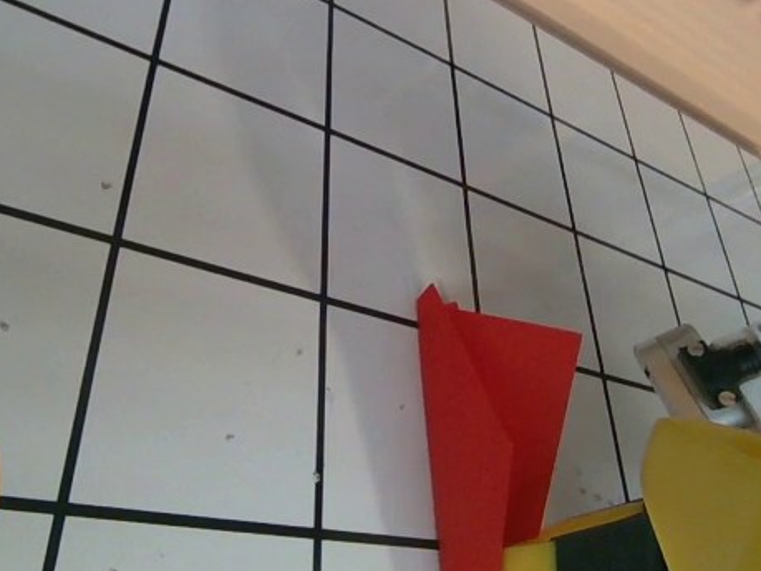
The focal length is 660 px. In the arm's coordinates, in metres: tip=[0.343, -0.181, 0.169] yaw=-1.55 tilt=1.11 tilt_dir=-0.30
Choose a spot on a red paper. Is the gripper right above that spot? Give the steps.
Red paper: at (498, 374)
Spot straight below the gripper: (43, 539)
Offset right in the image ≈ 0.172 m
Offset up in the image ≈ 0.072 m
Image right, in the arm's axes = (cos(yaw), sin(yaw)) = (cos(-1.55), sin(-1.55)) = (0.021, -1.000)
Image up, in the arm's axes = (-sin(yaw), cos(yaw)) = (1.000, 0.021)
Move = offset right × image right + offset up × image up = 0.172 × (0.021, -1.000) + 0.072 × (1.000, 0.021) = (0.076, -0.170) m
New position = tip + move = (0.343, -0.181) + (0.076, -0.170) = (0.419, -0.351) m
Distance to move = √(0.076² + (-0.170)²) = 0.186 m
Lined up (within 0.02 m)? 0.186 ≥ 0.02, so no
